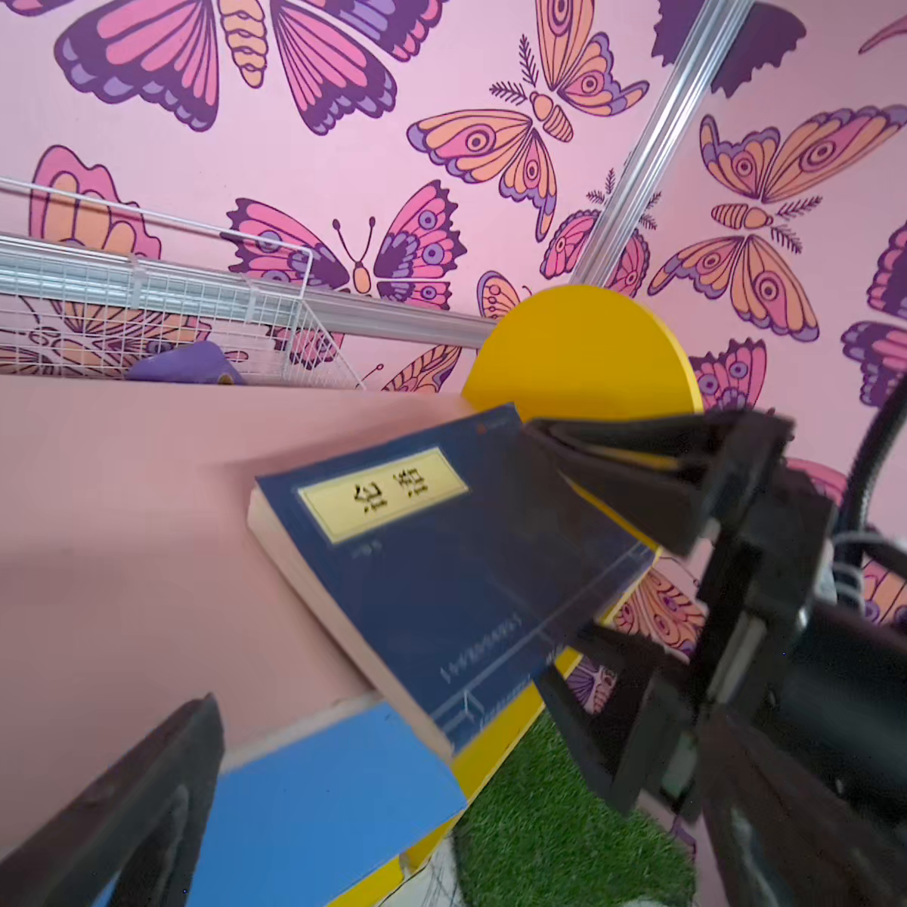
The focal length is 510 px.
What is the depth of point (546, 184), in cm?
60.4
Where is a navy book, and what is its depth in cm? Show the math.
Pixel: (435, 543)
Edge pixels: (355, 452), (550, 660)
Apparent size = sqrt((550 - 355)^2 + (660 - 452)^2) = 285 px
Actual size ≈ 12.9 cm
Depth = focal length * actual size / apparent size = 510 * 12.9 / 285 = 23.1 cm
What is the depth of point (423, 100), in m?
0.47
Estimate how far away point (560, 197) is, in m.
0.63
